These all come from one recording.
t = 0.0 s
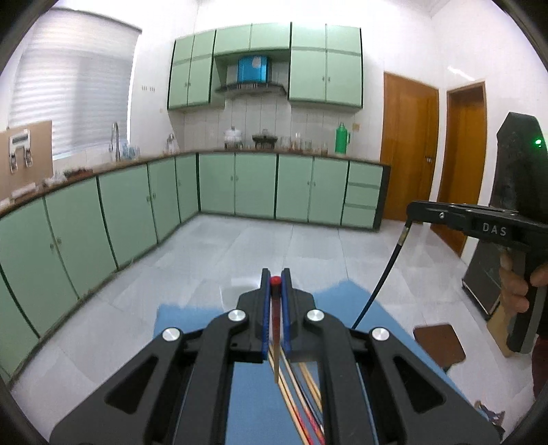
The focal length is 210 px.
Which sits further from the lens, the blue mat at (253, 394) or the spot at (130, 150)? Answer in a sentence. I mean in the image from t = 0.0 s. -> Of the spot at (130, 150) and the blue mat at (253, 394), the one farther from the camera is the spot at (130, 150).
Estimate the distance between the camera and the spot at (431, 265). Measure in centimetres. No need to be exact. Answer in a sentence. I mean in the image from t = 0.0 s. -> Relative to the camera, the spot at (431, 265) sits at a depth of 158 cm.
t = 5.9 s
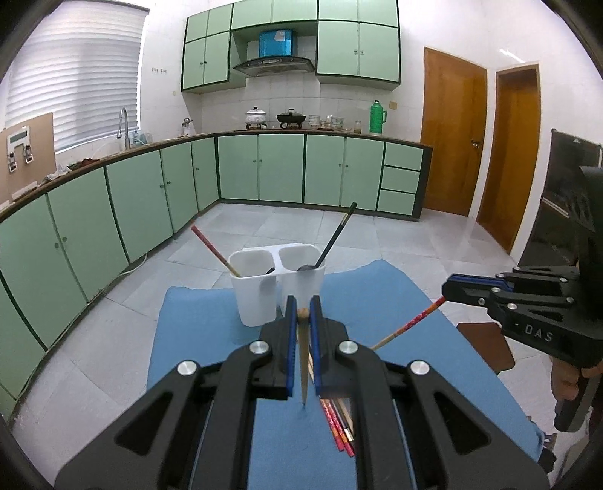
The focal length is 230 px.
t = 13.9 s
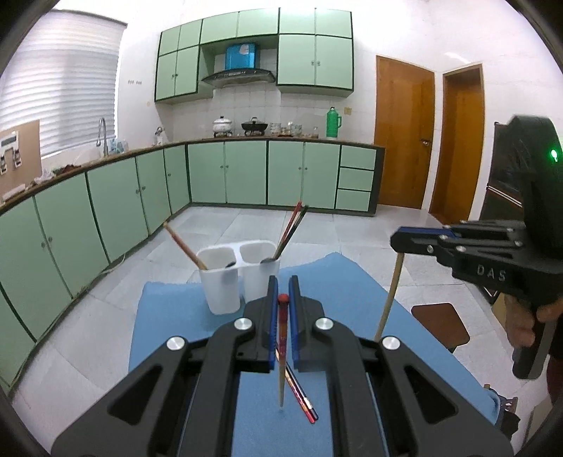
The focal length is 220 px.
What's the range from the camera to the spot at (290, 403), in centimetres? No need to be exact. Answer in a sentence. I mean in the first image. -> Seen from the camera, the spot at (290, 403) lies at a depth of 26 cm.
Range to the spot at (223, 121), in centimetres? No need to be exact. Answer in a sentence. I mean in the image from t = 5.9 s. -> Relative to the camera, the spot at (223, 121) sits at a depth of 253 cm.
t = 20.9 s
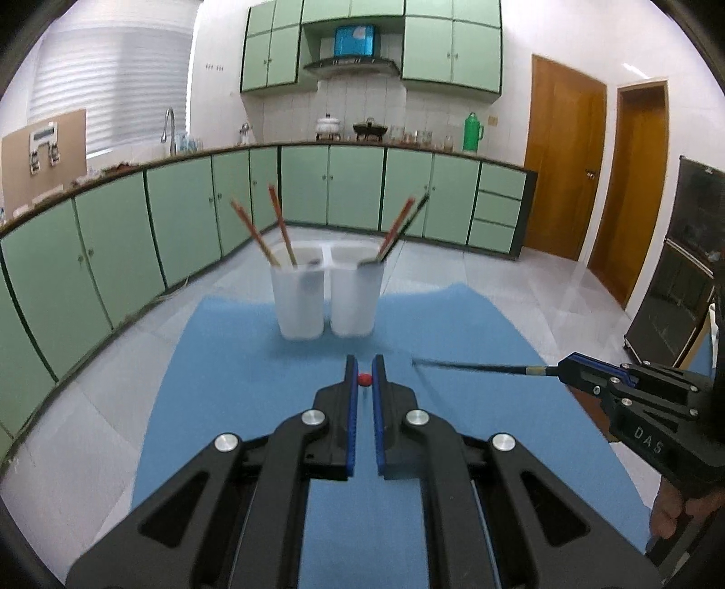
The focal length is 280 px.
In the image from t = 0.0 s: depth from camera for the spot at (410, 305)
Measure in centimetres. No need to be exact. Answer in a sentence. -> Seen from the camera, the spot at (410, 305) lies at a depth of 113 cm.
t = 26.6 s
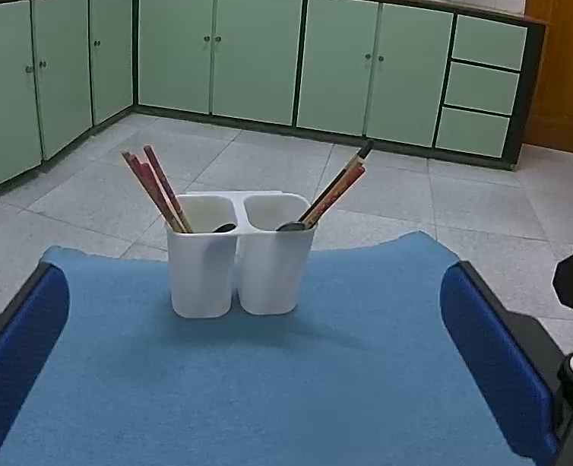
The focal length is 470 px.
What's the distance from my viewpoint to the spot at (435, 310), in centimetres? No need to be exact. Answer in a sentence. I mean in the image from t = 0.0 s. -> The spot at (435, 310) lies at roughly 104 cm from the camera.
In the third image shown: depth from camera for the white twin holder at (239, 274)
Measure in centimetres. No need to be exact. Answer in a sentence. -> Measured from the camera, the white twin holder at (239, 274) is 38 cm away.
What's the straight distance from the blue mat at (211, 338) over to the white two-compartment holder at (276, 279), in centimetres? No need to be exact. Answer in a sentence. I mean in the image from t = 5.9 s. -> The actual distance between the blue mat at (211, 338) and the white two-compartment holder at (276, 279) is close to 17 cm.
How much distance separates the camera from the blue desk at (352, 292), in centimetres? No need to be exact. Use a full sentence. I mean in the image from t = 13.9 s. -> The distance between the camera and the blue desk at (352, 292) comes out to 48 cm.
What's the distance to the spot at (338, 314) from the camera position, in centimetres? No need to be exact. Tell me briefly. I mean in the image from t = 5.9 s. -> The depth of the spot at (338, 314) is 43 cm.
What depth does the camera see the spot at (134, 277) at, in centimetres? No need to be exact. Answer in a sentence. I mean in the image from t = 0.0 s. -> Seen from the camera, the spot at (134, 277) lies at a depth of 126 cm.
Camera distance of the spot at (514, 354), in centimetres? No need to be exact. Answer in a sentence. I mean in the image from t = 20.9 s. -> From the lens, the spot at (514, 354) is about 40 cm away.
